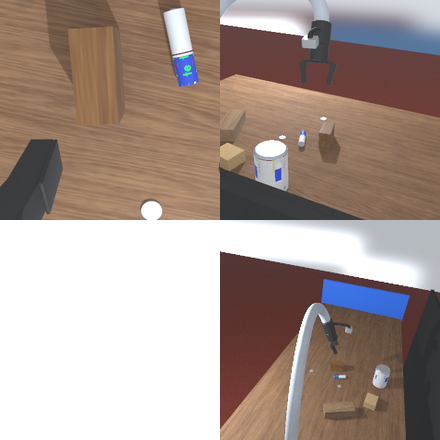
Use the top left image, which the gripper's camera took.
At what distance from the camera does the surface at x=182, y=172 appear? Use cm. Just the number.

29.9

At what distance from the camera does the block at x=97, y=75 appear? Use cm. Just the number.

24.4

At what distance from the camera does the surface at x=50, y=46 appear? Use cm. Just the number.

29.4

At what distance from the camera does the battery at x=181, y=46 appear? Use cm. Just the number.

25.8

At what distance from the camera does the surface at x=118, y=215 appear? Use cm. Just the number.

31.9

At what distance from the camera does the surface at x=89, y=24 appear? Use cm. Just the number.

28.4

